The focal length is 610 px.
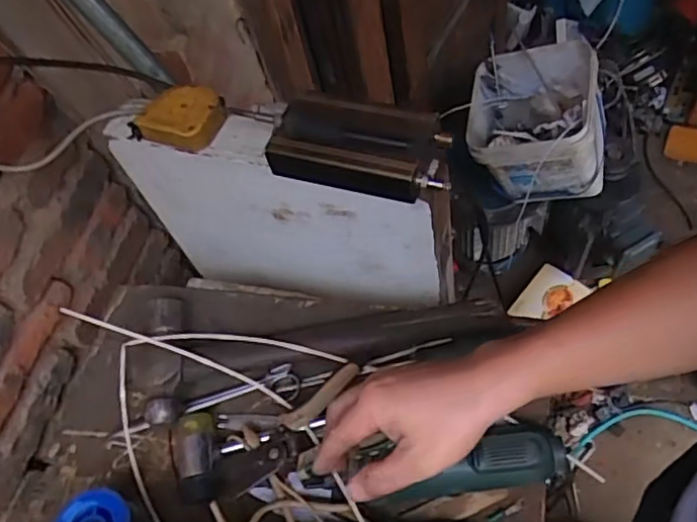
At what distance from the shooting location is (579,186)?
1057 millimetres

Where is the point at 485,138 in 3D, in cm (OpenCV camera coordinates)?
(24.3, -21.8, 106.0)

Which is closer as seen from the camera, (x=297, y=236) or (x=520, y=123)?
(x=297, y=236)

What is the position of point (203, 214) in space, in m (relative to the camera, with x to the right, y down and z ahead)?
(-0.163, -0.054, 0.739)

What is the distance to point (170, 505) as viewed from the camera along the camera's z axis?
581mm

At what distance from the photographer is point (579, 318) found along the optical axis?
40.3 cm

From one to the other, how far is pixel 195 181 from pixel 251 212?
0.216 ft

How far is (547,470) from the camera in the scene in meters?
0.496

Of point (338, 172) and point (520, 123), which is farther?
point (520, 123)

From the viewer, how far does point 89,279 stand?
0.939 meters

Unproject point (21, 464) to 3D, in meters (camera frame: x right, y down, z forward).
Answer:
(-0.414, 0.262, 0.859)

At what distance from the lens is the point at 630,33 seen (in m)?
1.432

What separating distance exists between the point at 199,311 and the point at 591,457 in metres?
0.978

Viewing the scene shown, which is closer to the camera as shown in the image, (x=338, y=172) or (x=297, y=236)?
(x=338, y=172)

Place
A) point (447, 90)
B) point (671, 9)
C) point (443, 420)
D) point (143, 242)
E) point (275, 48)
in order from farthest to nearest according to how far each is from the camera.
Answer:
point (671, 9), point (447, 90), point (143, 242), point (275, 48), point (443, 420)

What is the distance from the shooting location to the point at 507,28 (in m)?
1.417

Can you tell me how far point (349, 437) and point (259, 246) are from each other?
385mm

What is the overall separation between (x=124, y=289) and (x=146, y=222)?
0.357 metres

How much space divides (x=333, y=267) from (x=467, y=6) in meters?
0.680

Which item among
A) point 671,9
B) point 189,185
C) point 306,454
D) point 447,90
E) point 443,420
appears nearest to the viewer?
point 443,420

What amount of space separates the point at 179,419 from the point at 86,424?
0.360ft

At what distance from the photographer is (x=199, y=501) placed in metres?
0.566

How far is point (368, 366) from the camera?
23.30 inches
